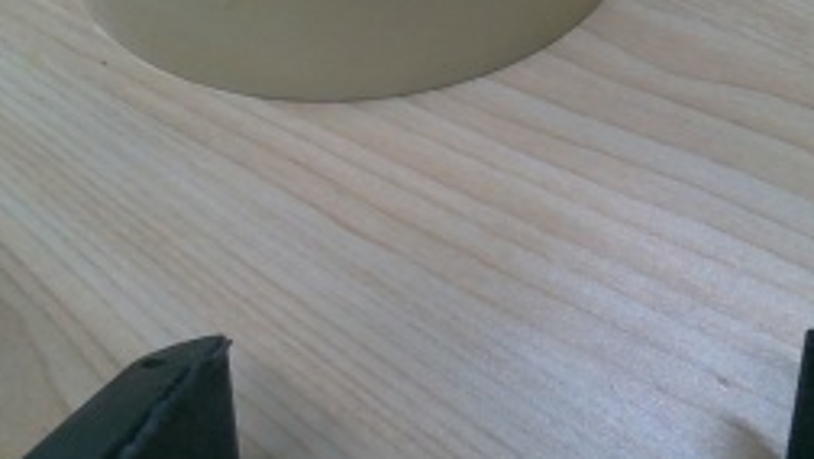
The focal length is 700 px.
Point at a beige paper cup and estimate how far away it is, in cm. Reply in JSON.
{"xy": [272, 14], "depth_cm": 11.8}
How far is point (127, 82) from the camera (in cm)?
13.8
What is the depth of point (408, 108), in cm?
13.5
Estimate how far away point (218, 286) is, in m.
0.116
